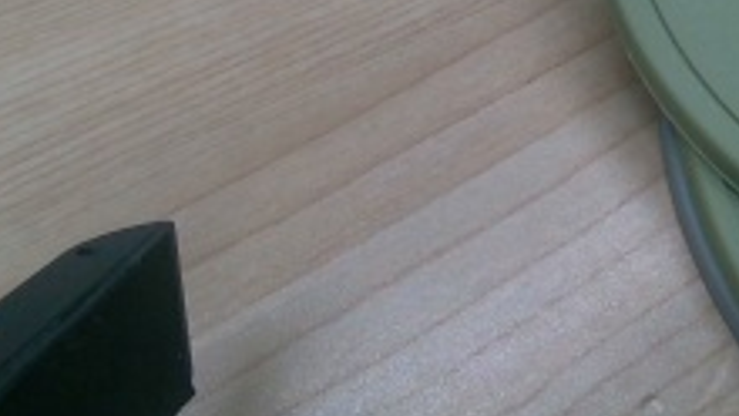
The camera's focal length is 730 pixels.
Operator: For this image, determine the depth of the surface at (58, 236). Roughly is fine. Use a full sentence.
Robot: The depth of the surface at (58, 236) is 0.13 m.
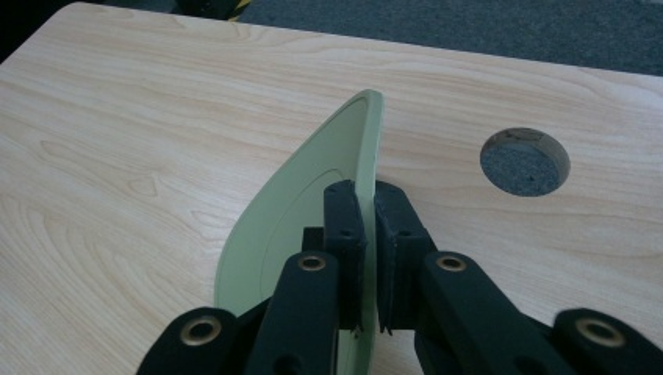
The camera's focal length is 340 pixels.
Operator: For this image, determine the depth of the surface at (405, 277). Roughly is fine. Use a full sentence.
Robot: The depth of the surface at (405, 277) is 0.08 m.
